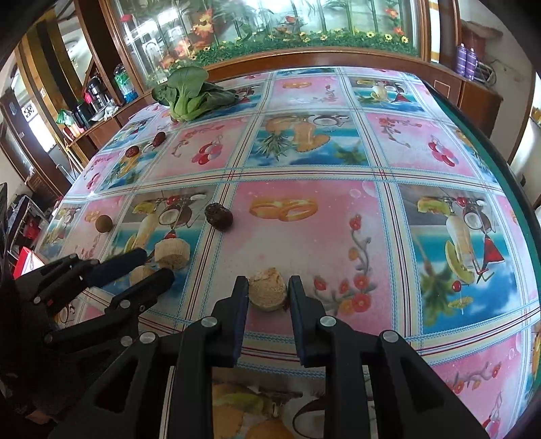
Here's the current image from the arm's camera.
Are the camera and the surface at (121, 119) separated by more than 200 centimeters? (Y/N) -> N
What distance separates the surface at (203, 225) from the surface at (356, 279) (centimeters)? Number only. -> 12.6
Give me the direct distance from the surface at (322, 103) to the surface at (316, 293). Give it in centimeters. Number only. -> 27.7
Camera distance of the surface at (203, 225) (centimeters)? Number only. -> 17.0
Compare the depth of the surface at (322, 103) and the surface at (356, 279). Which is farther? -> surface at (322, 103)
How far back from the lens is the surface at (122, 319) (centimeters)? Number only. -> 8.6
